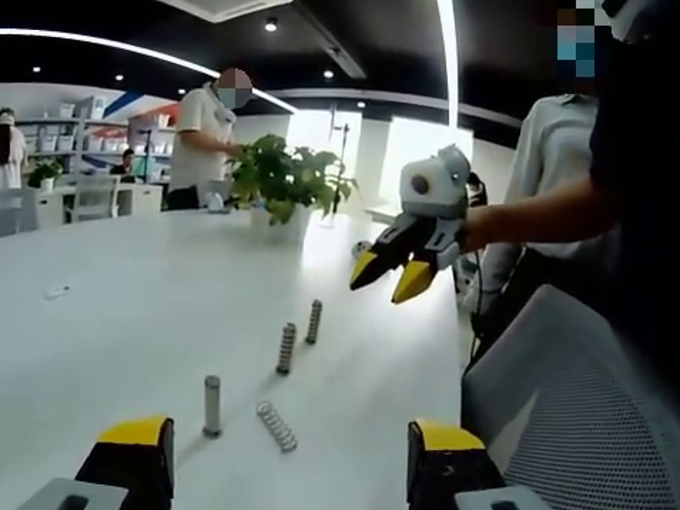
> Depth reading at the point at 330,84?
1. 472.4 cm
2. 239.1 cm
1. 472.4 cm
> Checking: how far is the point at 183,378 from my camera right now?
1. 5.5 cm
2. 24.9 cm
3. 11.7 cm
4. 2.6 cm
2. 24.9 cm
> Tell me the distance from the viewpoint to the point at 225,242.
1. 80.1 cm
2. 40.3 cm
1. 80.1 cm
